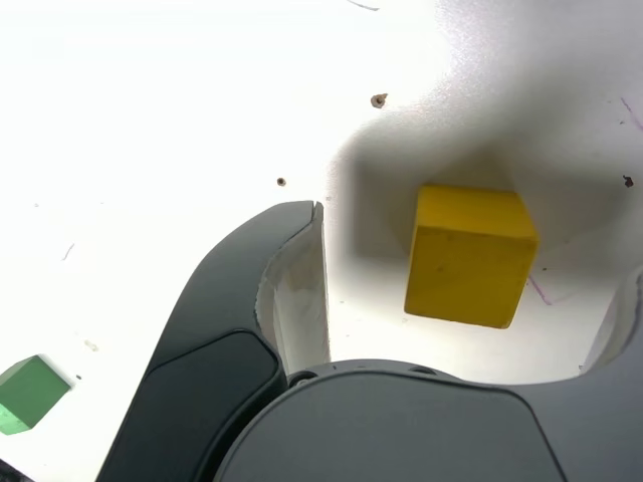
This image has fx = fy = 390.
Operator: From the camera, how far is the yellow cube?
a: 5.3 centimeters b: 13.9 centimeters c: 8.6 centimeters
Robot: b
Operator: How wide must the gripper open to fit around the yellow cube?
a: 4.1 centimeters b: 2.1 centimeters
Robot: a
